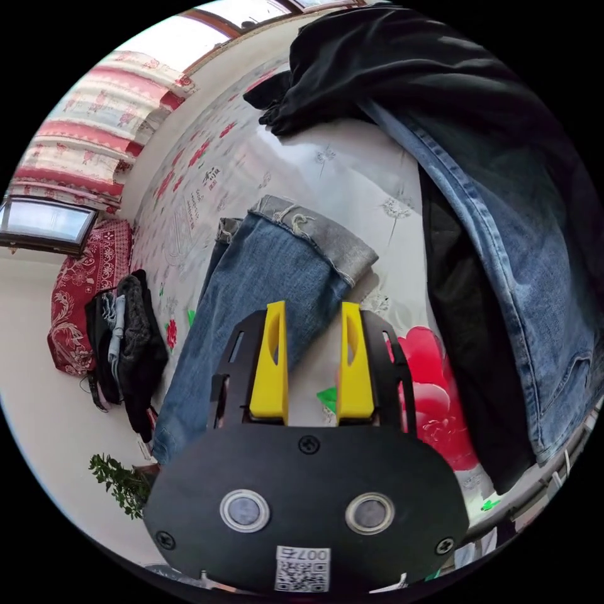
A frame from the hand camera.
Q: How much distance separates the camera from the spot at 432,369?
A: The depth is 17.0 centimeters.
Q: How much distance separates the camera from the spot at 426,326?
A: The depth is 17.9 centimeters.
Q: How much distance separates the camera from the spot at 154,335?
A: The depth is 51.0 centimeters.
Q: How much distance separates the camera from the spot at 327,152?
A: The depth is 25.9 centimeters.
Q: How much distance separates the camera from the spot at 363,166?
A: The depth is 22.6 centimeters.
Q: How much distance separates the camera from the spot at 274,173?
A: The depth is 31.7 centimeters.
